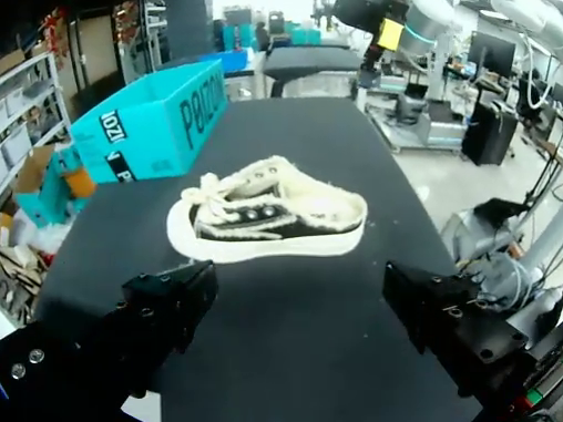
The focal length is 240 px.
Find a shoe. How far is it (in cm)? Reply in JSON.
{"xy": [268, 209], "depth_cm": 23.3}
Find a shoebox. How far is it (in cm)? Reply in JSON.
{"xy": [149, 132], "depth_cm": 35.0}
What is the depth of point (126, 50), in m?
2.342
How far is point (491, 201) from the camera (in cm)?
72.9
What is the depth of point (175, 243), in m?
0.265
